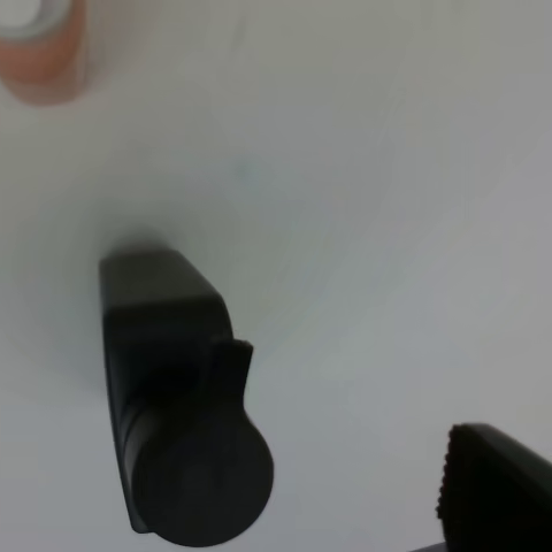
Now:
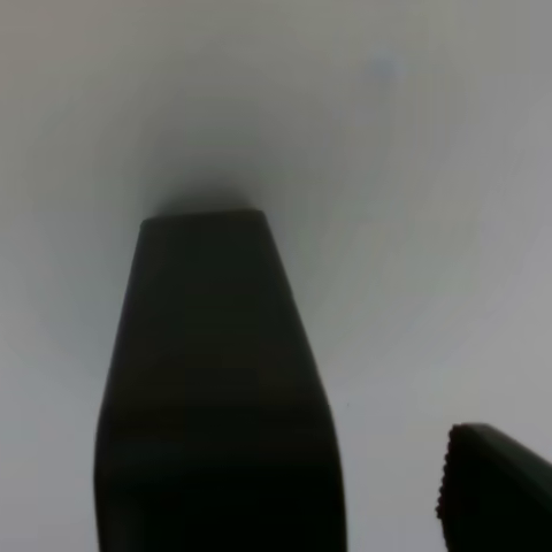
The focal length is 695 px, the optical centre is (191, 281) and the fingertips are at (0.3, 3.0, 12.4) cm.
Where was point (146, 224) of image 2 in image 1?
[102, 262]
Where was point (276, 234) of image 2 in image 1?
[191, 260]
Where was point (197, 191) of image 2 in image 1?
[133, 239]
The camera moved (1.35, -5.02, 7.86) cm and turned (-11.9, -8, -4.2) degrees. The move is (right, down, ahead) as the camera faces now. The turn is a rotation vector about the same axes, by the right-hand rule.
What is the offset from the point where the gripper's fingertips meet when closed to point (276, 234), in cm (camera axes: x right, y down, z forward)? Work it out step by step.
Same point in image 1: (191, 260)
Lens distortion: small
Without the rotation = (191, 260) rotated by (11.9, 8, 4.2) degrees = (297, 115)
Disparity in y = 115 − 234 = -119 px
Pixels from centre = 115 − 281 = -166 px
Depth = (focal length × move down − pixels from centre × move ahead) / disparity = (695 × (-5.02) − (-166) × 7.86) / (-119) = (-3488.9 − (-1304.76)) / (-119) = -2184.14 / (-119) = 18.4 cm
Right of the camera = (x − centre x) × depth / focal length = (276 − 191) × 18.4 / 695 = 2.3 cm
Down from the camera = (y − centre y) × depth / focal length = (234 − 281) × 18.4 / 695 = -1.2 cm
From the fingertips = (right, down, depth) − fingertips = (2.3, -1.2, 18.4) − (0.3, 3.0, 12.4) = (2.0, -4.2, 6.0) cm
Between the fingers? no
